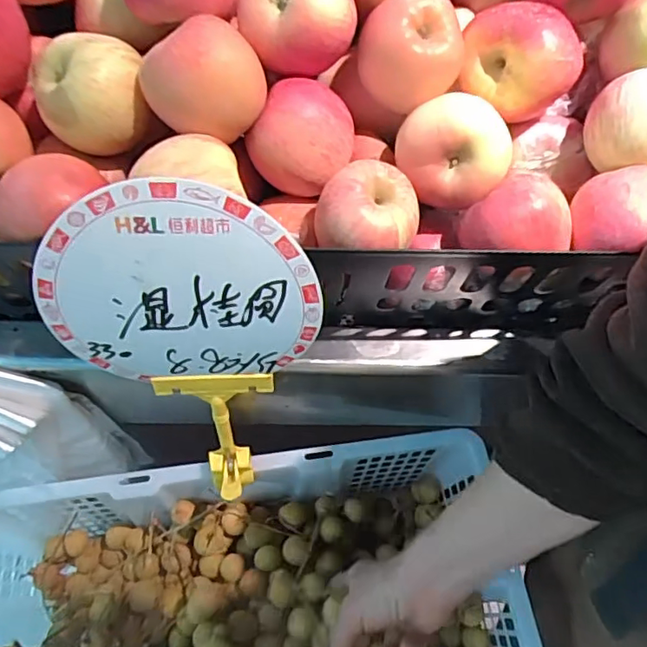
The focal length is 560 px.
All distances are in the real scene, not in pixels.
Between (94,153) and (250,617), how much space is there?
0.406m

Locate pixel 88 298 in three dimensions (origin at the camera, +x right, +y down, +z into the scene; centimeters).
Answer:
(-14.0, -1.5, 33.3)

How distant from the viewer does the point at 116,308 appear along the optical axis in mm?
338

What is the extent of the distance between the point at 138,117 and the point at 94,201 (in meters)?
0.097

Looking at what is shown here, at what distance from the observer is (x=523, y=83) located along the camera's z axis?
0.361 meters

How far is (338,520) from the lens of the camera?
1.868 feet

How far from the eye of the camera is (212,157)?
32.2cm

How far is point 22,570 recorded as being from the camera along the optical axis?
1.851ft

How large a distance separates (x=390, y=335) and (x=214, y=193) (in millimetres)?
191

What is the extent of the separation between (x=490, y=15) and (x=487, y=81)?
0.041 metres

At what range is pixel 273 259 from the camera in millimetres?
317

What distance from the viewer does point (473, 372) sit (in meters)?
0.426

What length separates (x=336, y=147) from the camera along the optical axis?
0.367 m

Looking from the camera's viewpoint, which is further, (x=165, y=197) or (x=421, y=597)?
(x=421, y=597)

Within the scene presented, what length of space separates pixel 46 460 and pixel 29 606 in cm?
18.6

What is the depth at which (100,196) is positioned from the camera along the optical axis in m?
0.295

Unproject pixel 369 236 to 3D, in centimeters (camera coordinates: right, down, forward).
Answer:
(2.8, -5.3, 33.7)

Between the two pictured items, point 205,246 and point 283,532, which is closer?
point 205,246

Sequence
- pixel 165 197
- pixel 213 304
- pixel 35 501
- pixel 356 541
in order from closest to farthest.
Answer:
pixel 165 197 < pixel 213 304 < pixel 35 501 < pixel 356 541

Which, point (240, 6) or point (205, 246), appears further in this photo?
point (240, 6)

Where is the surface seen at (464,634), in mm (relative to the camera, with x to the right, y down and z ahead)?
(132, 292, 523)

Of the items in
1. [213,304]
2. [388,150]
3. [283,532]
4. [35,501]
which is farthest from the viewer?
[283,532]

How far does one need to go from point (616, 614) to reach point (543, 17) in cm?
38.9
